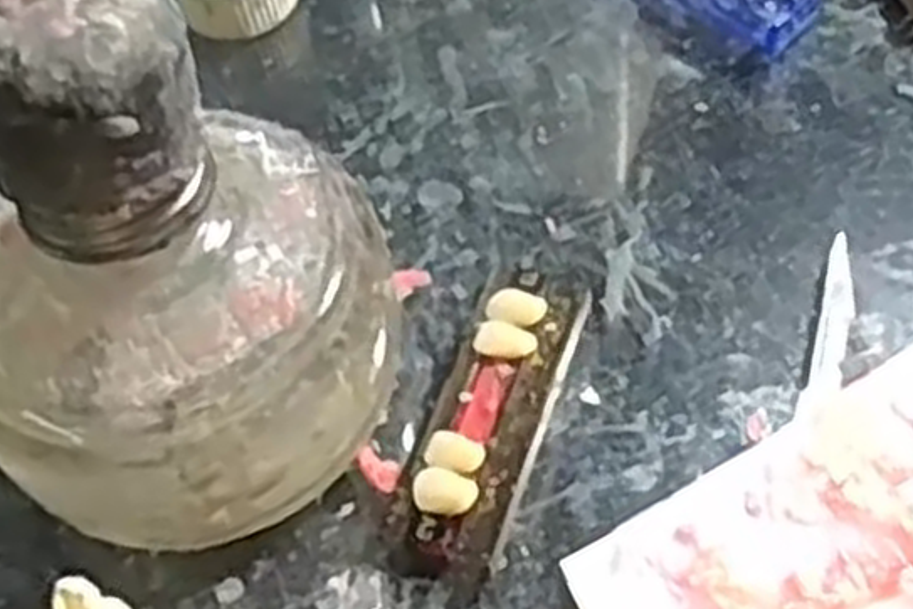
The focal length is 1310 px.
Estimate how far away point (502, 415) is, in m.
0.247
